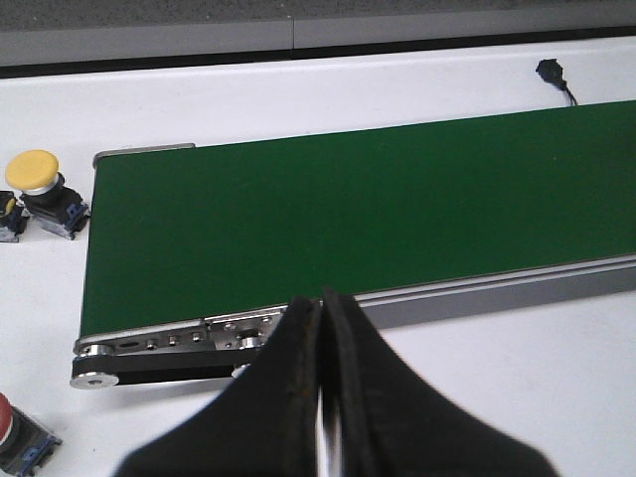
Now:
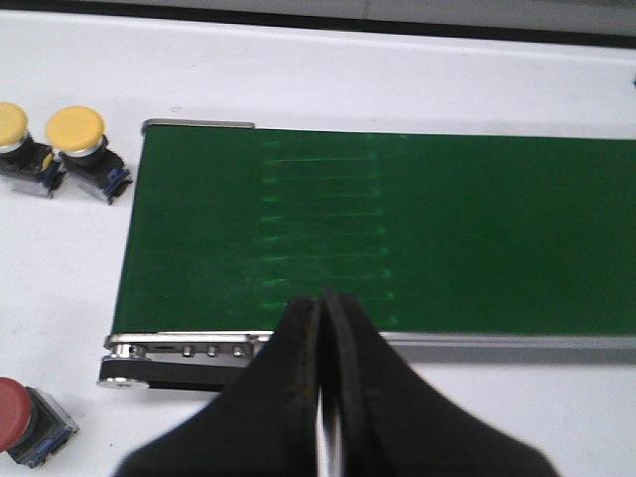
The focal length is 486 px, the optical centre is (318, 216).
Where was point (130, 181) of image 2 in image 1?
[89, 214]
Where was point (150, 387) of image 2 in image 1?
[120, 381]
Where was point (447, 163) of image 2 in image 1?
[370, 154]
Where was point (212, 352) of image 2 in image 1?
[172, 341]
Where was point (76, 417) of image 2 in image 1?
[58, 431]
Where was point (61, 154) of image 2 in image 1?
[22, 197]
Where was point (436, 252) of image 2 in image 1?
[367, 229]
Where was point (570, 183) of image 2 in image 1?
[479, 155]
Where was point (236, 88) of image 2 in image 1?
[180, 123]
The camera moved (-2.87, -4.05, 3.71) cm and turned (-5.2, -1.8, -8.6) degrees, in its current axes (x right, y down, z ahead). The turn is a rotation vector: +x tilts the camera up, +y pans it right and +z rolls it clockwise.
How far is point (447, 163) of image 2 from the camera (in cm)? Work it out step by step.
Same point in image 1: (370, 154)
Lens distortion: small
Corrected for the turn = (370, 154) rotated by (5.2, 1.8, 8.6) degrees = (399, 118)
Parallax in x = 399 − 447 = -48 px
Pixels from centre = 399 − 318 = 81 px
Depth = (focal length × move right − pixels from centre × move ahead) ÷ parallax = (486 × (-2.87) − 81 × 3.71) ÷ (-48) = (-1394.82 − 300.51) ÷ (-48) = -1695.33 ÷ (-48) = 35.3 cm
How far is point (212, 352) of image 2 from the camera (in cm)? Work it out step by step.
Same point in image 1: (172, 341)
Lens distortion: small
Corrected for the turn = (172, 341) rotated by (5.2, 1.8, 8.6) degrees = (177, 273)
Parallax in y = 273 − 352 = -79 px
Pixels from centre = 273 − 216 = 57 px
Depth = (focal length × move down − pixels from centre × move ahead) ÷ parallax = (486 × (-4.05) − 57 × 3.71) ÷ (-79) = (-1968.3 − 211.47) ÷ (-79) = -2179.77 ÷ (-79) = 27.6 cm
